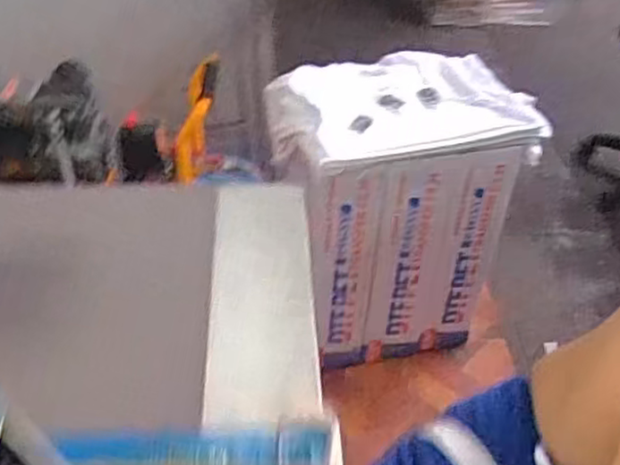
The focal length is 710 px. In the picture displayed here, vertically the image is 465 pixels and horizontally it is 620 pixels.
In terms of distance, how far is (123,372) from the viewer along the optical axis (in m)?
0.869

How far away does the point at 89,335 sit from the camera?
0.856 m

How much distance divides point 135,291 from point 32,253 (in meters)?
0.129

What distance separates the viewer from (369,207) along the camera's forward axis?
1534mm

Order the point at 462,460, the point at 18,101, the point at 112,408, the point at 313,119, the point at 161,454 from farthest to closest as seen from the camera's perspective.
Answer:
1. the point at 313,119
2. the point at 18,101
3. the point at 112,408
4. the point at 161,454
5. the point at 462,460

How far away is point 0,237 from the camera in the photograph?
0.806 metres

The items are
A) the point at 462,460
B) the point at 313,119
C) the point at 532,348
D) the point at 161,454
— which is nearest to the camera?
the point at 462,460

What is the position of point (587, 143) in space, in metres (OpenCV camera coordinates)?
(1.048, -0.336, 2.662)

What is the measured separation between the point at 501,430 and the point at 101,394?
0.581 m

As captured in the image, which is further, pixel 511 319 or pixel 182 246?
pixel 511 319

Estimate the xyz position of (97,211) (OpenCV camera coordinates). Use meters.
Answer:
(-0.260, -0.026, 0.860)

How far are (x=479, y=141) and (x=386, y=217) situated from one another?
0.262 metres

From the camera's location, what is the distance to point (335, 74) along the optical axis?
63.76 inches

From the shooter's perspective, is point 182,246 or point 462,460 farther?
point 182,246

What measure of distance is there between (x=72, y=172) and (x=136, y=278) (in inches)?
24.08

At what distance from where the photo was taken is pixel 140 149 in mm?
1437

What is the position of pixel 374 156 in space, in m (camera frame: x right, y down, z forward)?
(0.129, -0.152, 1.415)

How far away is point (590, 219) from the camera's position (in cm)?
234.6

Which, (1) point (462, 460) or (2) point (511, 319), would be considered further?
(2) point (511, 319)

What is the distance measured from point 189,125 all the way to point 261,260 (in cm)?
50.6

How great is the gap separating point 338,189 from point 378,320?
1.510 ft

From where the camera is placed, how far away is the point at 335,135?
1439 millimetres

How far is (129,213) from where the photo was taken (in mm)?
871
